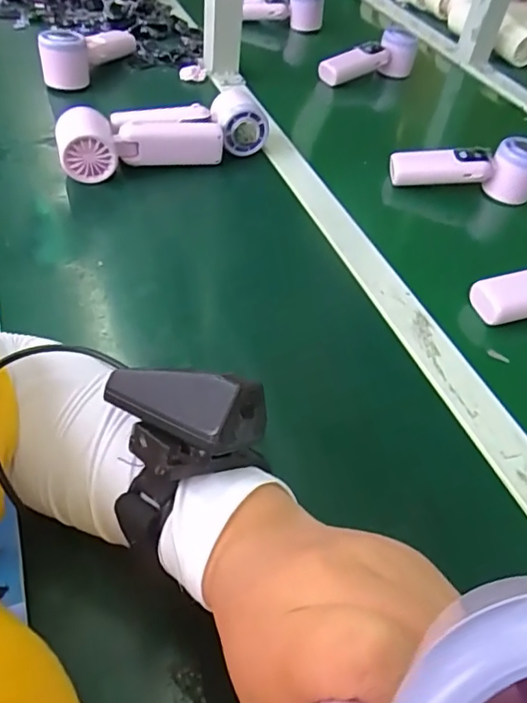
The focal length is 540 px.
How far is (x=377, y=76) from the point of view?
0.82 metres

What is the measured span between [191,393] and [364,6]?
1236 millimetres

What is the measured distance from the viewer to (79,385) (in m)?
0.28

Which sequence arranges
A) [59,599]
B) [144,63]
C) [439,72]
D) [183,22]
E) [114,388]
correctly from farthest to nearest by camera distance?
[439,72] → [183,22] → [144,63] → [59,599] → [114,388]

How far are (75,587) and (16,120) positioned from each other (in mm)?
525

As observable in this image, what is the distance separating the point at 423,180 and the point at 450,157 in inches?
1.39

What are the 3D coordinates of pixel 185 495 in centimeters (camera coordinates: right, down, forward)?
(-3.2, 5.9, 22.1)

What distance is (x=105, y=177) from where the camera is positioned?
0.55m

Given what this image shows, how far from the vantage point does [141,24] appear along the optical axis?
811 millimetres

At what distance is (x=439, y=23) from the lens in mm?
1025

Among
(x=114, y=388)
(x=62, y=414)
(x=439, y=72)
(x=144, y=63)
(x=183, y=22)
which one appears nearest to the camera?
(x=114, y=388)

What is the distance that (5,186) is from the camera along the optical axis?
544 mm

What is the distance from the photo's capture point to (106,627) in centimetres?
31.2

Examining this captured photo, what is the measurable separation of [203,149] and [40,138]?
0.622 feet

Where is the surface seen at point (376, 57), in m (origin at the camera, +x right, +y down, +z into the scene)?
(0.165, -0.429, 0.783)

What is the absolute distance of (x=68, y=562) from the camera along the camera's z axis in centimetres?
30.6

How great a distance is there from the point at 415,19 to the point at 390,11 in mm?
105

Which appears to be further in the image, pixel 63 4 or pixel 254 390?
pixel 63 4

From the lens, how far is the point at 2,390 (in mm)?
255

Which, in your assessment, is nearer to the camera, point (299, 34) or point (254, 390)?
point (254, 390)

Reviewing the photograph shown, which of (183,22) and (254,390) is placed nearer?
(254,390)

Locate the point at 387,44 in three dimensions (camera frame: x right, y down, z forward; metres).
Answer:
(0.181, -0.449, 0.787)

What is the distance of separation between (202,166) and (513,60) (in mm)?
630
